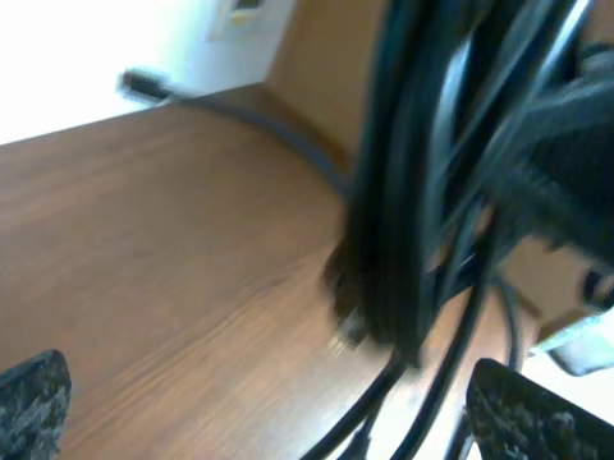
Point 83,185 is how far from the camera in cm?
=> 58.5 centimetres
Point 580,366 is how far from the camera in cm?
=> 213.2 centimetres
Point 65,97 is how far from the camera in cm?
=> 60.4 centimetres
